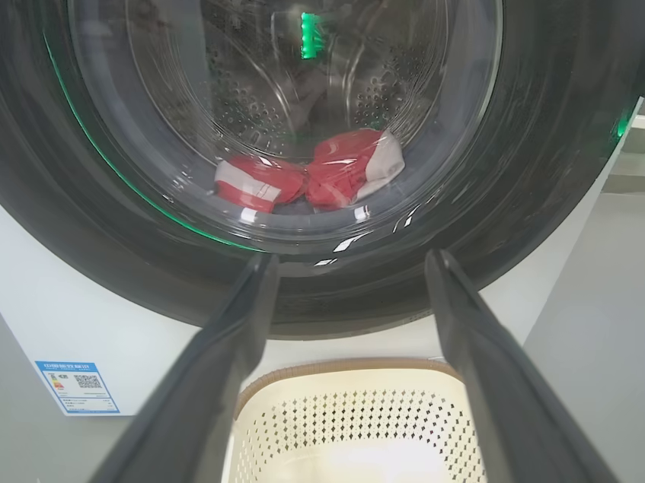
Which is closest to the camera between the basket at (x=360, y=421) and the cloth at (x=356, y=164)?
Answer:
The cloth
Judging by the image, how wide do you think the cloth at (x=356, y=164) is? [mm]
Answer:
71 mm
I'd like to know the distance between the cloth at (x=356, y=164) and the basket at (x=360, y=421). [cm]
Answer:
34.4 cm
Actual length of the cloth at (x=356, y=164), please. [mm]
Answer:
105 mm
